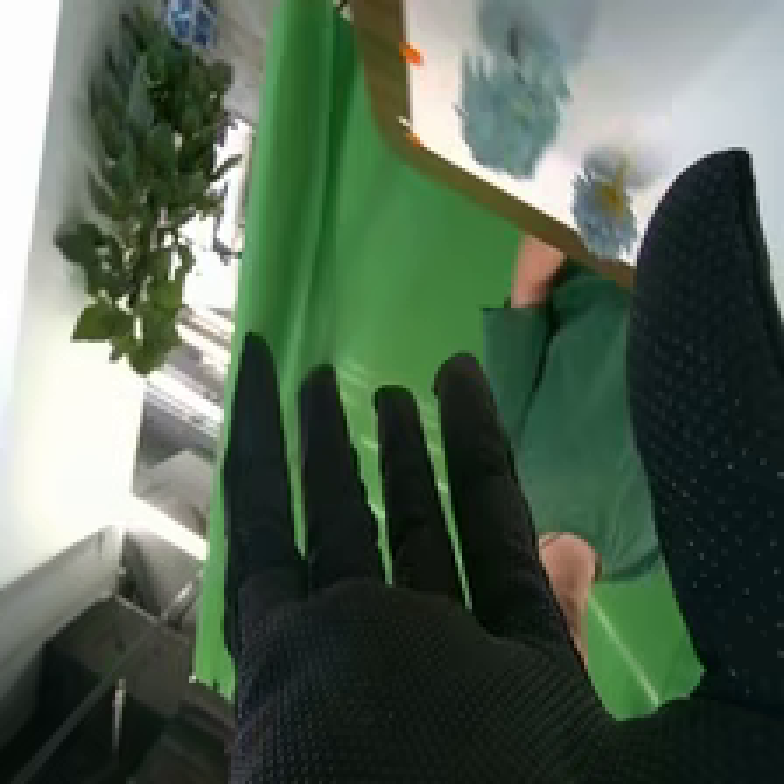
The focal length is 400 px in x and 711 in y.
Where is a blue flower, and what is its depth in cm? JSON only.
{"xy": [607, 218], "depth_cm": 21.0}
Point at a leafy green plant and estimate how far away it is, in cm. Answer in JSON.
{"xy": [159, 117], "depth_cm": 264.4}
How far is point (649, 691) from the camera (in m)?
1.247
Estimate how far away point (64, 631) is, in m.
2.679
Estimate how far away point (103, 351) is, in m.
2.933
